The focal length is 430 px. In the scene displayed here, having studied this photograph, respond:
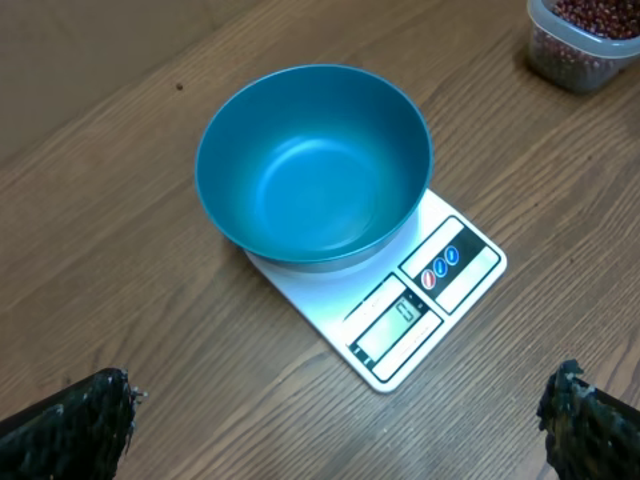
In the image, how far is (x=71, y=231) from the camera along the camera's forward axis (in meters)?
0.423

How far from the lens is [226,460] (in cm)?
31.9

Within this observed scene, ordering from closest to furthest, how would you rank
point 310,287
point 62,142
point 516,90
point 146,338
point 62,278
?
1. point 310,287
2. point 146,338
3. point 62,278
4. point 516,90
5. point 62,142

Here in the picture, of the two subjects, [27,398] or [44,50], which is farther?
[44,50]

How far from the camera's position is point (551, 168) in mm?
392

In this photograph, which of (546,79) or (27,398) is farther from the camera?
(546,79)

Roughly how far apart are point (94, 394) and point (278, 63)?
465mm

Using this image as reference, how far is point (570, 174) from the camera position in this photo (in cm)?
38.7

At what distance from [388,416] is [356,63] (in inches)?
14.30

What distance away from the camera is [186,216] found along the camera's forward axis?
0.414 metres

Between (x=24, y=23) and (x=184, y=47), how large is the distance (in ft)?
0.525

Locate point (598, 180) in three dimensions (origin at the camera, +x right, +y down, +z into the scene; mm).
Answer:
(255, -54, 381)

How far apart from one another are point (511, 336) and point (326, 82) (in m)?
0.248

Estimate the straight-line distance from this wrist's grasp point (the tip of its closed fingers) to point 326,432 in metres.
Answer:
0.248

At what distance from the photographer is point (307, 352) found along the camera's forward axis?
0.346 meters

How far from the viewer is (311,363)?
1.121 feet

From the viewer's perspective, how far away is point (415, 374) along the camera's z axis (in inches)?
12.92

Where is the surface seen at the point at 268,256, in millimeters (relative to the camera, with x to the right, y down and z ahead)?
(-32, 10, 272)

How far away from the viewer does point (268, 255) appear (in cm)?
27.2

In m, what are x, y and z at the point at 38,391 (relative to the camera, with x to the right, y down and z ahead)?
(-0.227, 0.122, 0.358)

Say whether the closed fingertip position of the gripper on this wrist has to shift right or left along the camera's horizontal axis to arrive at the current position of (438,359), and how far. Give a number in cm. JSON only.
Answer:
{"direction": "right", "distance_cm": 8.7}

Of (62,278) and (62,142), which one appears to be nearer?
(62,278)

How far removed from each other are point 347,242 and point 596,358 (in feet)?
0.691

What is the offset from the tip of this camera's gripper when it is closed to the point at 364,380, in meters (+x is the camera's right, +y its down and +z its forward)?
(0.030, 0.074, 0.235)

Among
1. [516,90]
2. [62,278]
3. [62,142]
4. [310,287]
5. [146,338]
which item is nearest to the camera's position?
[310,287]

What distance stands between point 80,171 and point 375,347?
348 millimetres

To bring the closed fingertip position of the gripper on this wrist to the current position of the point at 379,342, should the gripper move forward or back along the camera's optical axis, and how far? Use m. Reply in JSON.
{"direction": "forward", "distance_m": 0.230}
